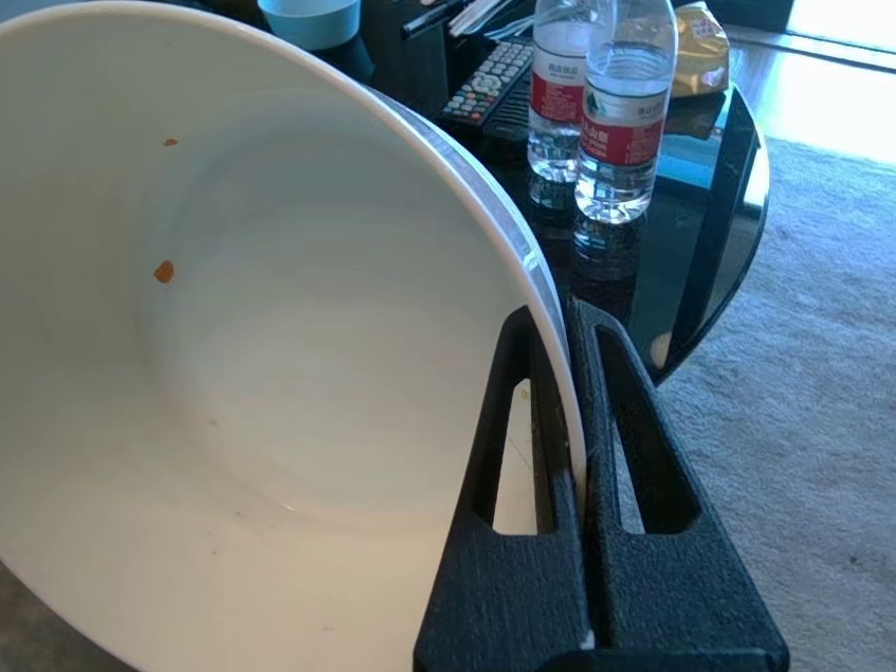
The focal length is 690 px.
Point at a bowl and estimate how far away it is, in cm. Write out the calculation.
Pixel: (309, 3)
Endpoints: (261, 12), (359, 12)
Size in the image = 359 - 261 = 98 px
Actual size: about 10.7 cm
Depth = focal length * actual size / size in the image = 690 * 10.7 / 98 = 75.3 cm
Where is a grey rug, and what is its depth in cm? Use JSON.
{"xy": [845, 393], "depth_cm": 102.0}
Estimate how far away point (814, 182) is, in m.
1.357
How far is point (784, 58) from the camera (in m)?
1.683
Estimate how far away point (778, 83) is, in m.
1.610
